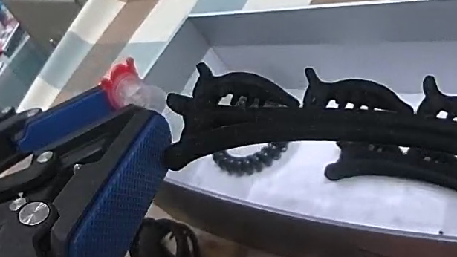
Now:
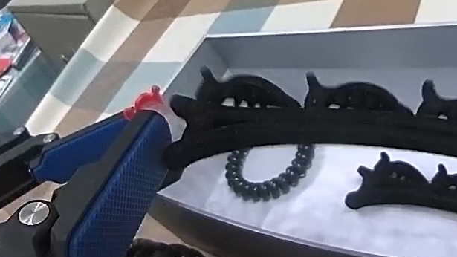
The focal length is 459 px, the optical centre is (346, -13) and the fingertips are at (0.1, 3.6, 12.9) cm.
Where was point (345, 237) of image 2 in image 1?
[325, 207]
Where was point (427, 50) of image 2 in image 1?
[404, 25]
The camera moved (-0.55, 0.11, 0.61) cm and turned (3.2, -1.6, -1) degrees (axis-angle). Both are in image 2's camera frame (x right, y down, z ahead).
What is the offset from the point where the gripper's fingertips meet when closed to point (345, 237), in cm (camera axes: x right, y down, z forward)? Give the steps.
Same point in image 1: (325, 207)
Lens distortion: too large to triangulate
Depth ≈ 17.7 cm
Right of the camera ≈ 0.0 cm
Down from the camera ≈ 10.8 cm
From the fingertips = (right, down, depth) - fingertips = (0.0, 10.8, 17.7) - (0.1, 3.6, 12.9) = (-0.1, 7.2, 4.8) cm
Between the fingers? no
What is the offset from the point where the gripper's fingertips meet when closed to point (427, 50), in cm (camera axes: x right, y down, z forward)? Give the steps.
Same point in image 1: (404, 25)
Lens distortion: too large to triangulate
Depth ≈ 18.5 cm
Right of the camera = (x - centre x) * depth / focal length = (427 - 346) * 18.5 / 459 = 3.3 cm
Down from the camera = (y - centre y) * depth / focal length = (50 - (-13)) * 18.5 / 459 = 2.5 cm
From the fingertips = (right, down, depth) - fingertips = (3.3, 2.5, 18.5) - (0.1, 3.6, 12.9) = (3.2, -1.1, 5.6) cm
Between the fingers? no
